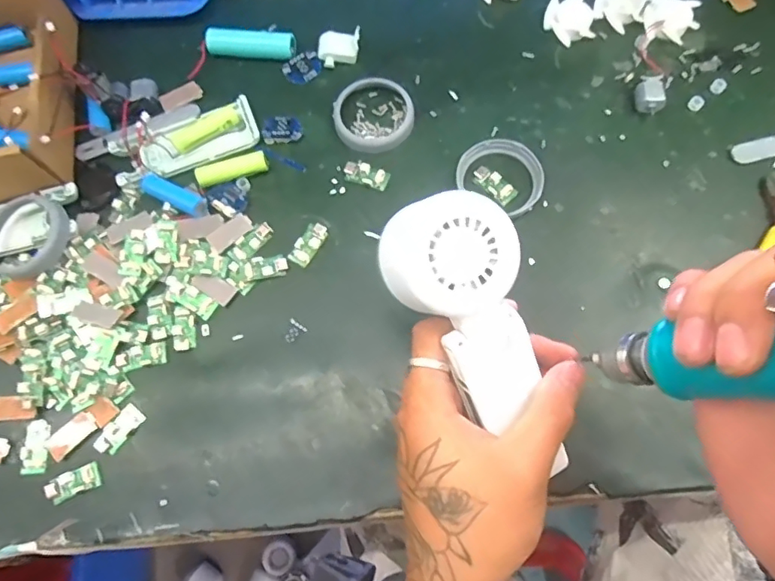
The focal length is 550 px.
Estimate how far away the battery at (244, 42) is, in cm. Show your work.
Edge pixels: (204, 40), (295, 46)
Physical size: about 7.1 cm
Size in pixels = sqrt((295 - 204)^2 + (46 - 40)^2) = 91 px
Depth = focal length * physical size / size in pixels = 550 * 7.1 / 91 = 42.9 cm
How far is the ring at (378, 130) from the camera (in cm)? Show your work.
Edge pixels: (332, 114), (414, 114)
Physical size: about 6.1 cm
Size in pixels = 414 - 332 = 82 px
Depth = focal length * physical size / size in pixels = 550 * 6.1 / 82 = 40.9 cm
